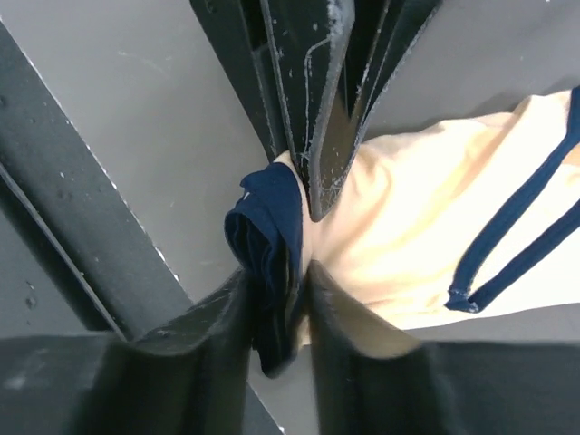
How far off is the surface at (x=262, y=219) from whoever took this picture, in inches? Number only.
4.0
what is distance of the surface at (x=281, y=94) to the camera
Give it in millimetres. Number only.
94
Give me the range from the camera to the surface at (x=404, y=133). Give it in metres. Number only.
0.157
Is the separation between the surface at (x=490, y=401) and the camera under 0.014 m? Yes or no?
No
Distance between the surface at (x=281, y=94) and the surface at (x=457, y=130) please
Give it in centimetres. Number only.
9.6
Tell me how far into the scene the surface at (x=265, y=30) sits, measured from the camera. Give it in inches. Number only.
3.6
